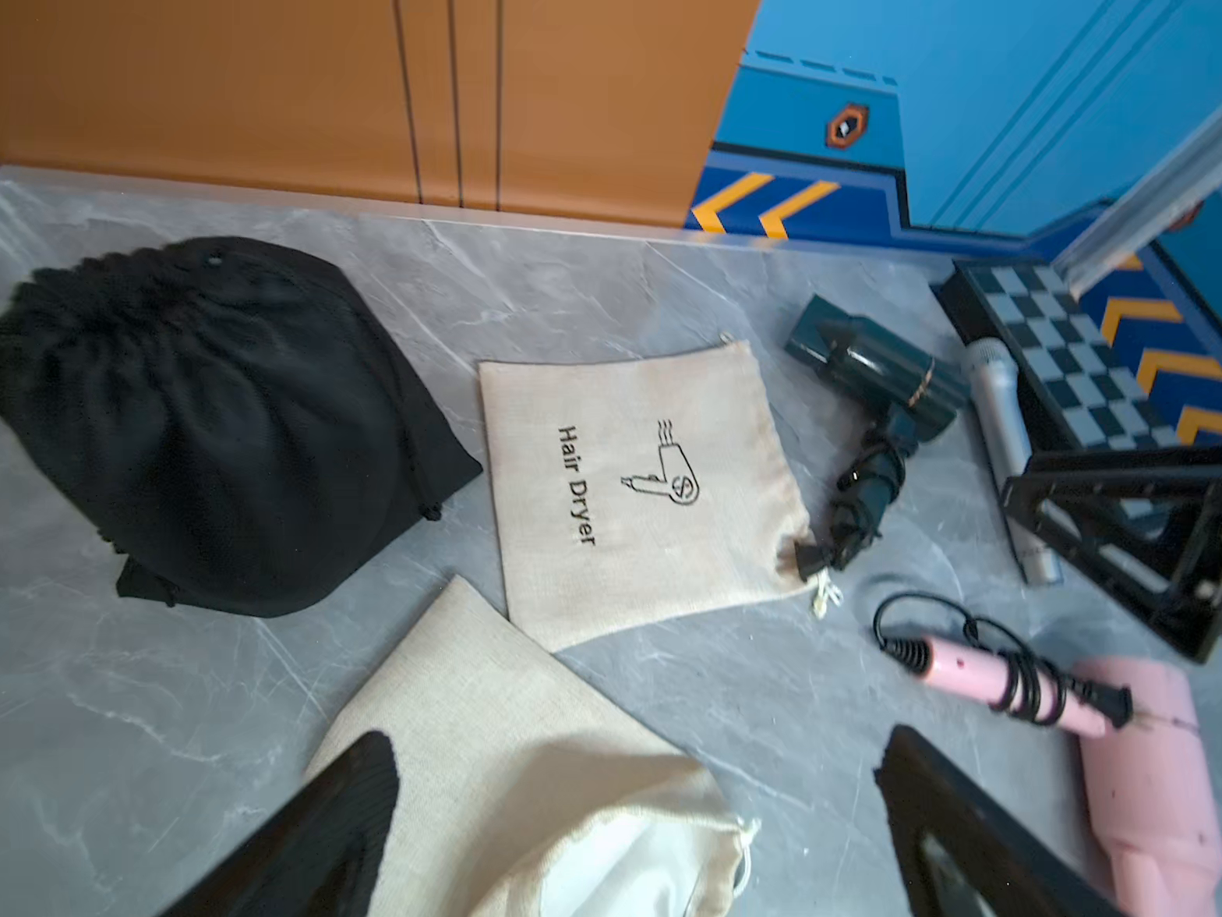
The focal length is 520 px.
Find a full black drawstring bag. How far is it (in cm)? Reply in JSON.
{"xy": [202, 421], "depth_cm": 18.0}
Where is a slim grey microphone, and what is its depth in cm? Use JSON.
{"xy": [999, 405], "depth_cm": 51.0}
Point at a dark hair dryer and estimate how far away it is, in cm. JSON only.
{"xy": [881, 373], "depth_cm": 46.1}
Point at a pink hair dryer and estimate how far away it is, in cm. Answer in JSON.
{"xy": [1140, 753], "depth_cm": 35.3}
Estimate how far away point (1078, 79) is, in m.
0.525
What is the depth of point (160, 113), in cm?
41.2
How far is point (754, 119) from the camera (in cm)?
50.2
